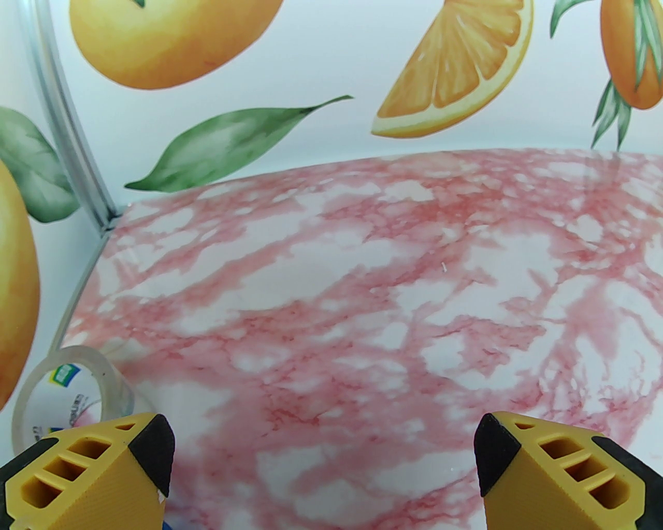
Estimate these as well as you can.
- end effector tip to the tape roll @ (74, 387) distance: 18.0 cm
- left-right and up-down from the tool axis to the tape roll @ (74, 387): left 15.5 cm, down 6.7 cm
